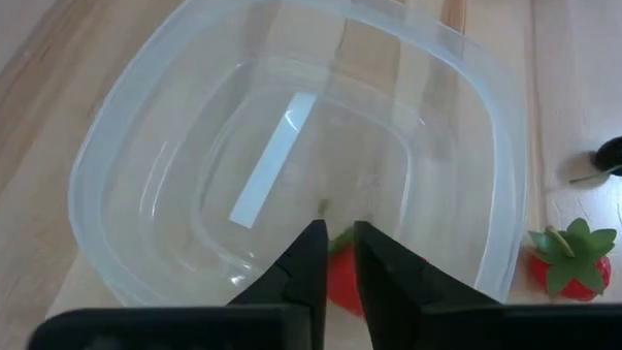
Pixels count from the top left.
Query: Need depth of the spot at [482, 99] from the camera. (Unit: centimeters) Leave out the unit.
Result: 21.5
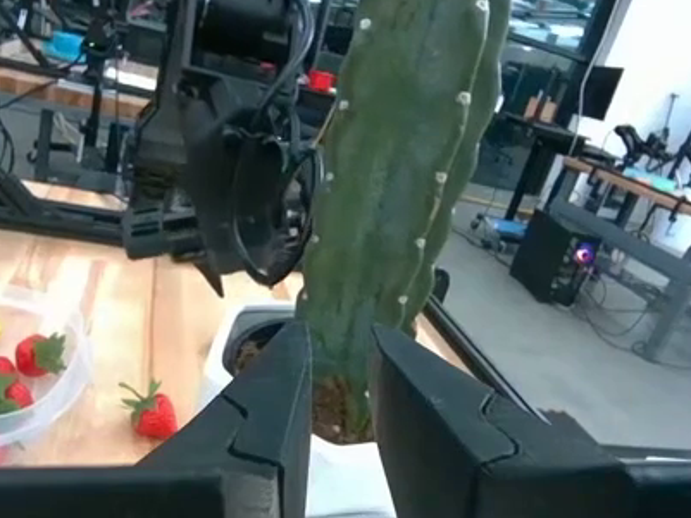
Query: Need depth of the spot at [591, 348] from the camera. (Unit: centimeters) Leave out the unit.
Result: 312.5
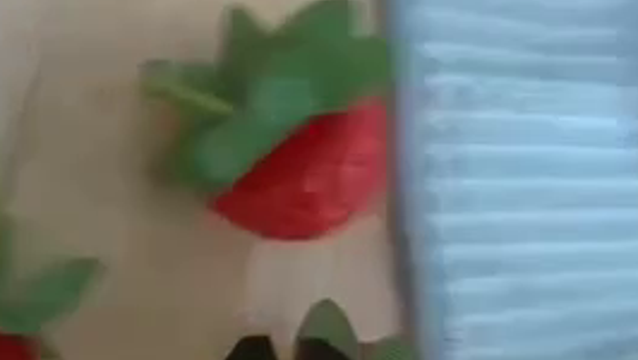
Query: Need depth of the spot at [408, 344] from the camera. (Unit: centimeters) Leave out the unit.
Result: 15.0
